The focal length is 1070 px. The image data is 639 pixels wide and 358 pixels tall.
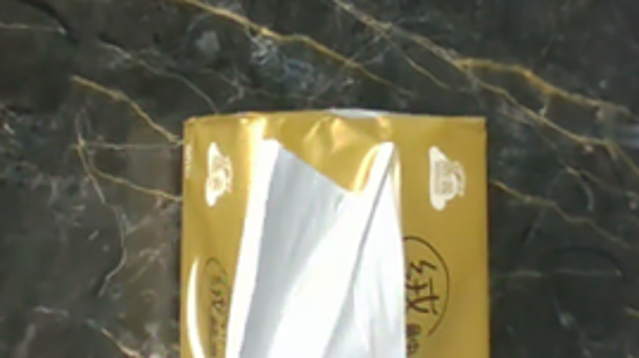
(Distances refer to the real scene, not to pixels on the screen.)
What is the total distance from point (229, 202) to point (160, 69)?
0.058 m

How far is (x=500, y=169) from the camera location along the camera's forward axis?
0.430 m

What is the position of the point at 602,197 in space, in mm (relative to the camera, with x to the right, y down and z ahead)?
(117, 8, 457)

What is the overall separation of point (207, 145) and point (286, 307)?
0.341ft

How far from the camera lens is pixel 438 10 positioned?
41.4 centimetres

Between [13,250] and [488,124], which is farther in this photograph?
[488,124]

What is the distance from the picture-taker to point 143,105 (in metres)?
0.353

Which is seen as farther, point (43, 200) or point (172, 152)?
point (172, 152)

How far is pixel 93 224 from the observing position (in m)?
0.345

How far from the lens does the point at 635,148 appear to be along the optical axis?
0.467 meters

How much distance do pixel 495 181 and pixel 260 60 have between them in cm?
11.3

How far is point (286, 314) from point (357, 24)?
0.170 meters

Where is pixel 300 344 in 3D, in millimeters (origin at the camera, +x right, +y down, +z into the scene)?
(-4, 39, 250)

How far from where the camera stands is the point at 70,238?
341mm

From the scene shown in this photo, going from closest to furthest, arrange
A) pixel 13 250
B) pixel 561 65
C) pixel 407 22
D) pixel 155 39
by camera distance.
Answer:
pixel 13 250, pixel 155 39, pixel 407 22, pixel 561 65

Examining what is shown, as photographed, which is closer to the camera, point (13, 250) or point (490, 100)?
point (13, 250)

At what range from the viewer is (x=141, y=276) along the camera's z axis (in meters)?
0.354

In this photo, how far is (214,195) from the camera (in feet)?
1.107

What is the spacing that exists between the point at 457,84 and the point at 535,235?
71 millimetres

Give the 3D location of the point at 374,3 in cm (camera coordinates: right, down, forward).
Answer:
(2.0, -6.5, 39.9)

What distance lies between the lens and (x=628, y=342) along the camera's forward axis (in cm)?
46.6

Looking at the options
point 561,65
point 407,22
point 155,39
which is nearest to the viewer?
point 155,39

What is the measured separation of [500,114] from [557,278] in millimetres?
72
